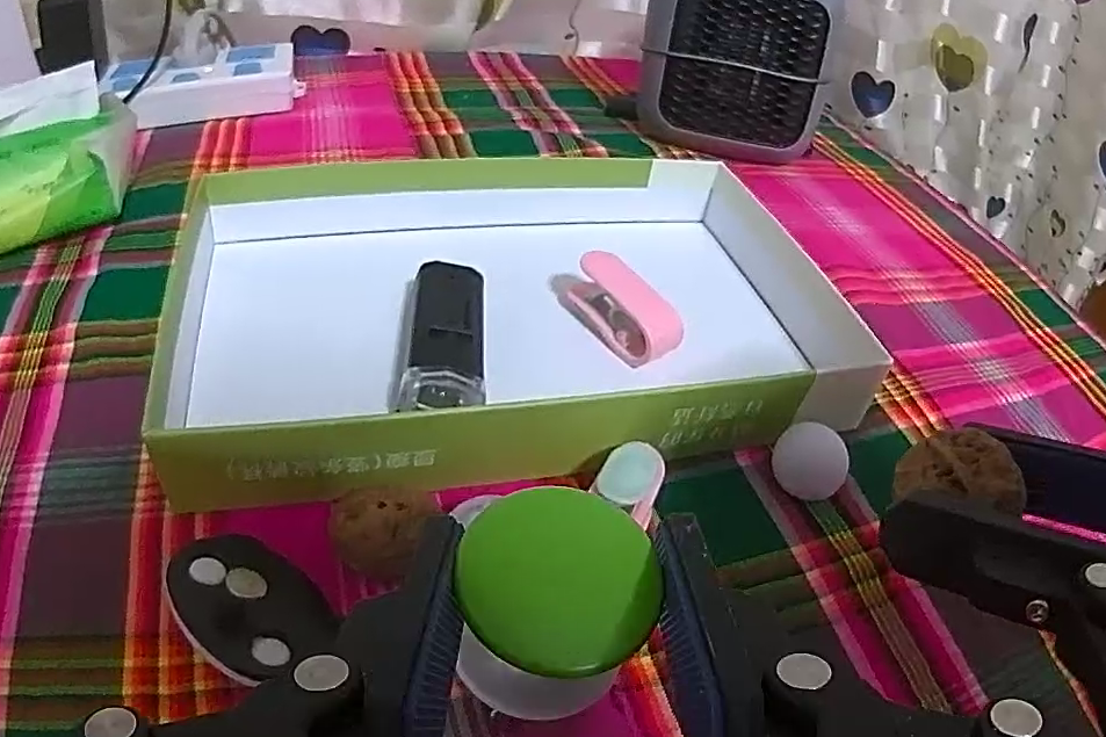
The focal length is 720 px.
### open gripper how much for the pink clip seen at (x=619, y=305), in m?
0.027 m.

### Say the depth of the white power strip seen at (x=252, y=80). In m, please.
0.392 m.

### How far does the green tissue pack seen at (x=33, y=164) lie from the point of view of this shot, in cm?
26.4 cm.

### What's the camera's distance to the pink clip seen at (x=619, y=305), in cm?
25.8 cm.

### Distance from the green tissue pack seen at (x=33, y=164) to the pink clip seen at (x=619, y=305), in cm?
28.1 cm.

